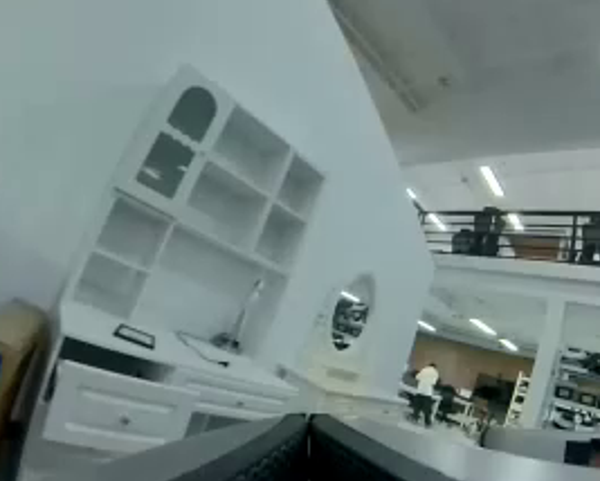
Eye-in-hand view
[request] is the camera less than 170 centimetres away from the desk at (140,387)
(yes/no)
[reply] Yes.
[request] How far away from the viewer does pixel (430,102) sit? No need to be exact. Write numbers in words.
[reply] Five hundred seventy-six centimetres.
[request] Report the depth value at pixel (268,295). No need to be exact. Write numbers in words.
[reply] One hundred eighty-six centimetres.
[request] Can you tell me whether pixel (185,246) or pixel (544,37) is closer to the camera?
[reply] Pixel (185,246).
